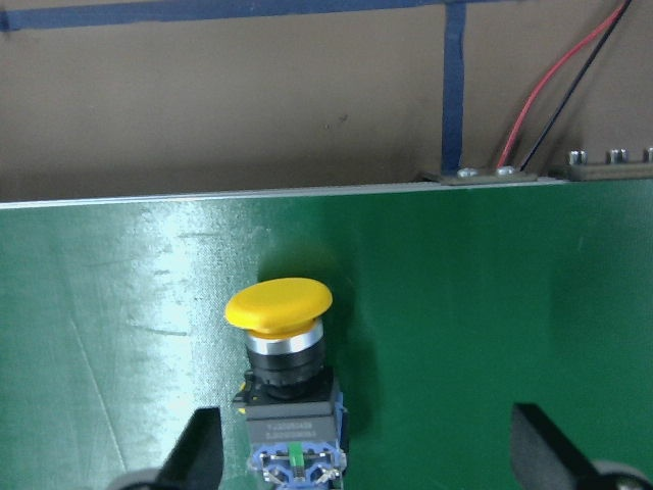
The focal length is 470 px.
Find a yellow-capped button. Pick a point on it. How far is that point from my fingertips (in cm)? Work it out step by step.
Where the fingertips would meet: pixel (363, 416), depth ≈ 16.0 cm
Yellow-capped button: pixel (278, 308), depth ≈ 16.9 cm
Forward = object depth − fingertip depth = 16.9 − 16.0 = 0.9 cm
Right of the fingertips ≈ -3.0 cm
Down from the fingertips ≈ -3.5 cm
Total distance = √(forward² + right² + down²) = √(0.9² + (-3.0)² + (-3.5)²) = 4.7 cm
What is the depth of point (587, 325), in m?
0.185
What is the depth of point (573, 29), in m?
0.228
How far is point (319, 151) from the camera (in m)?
0.249
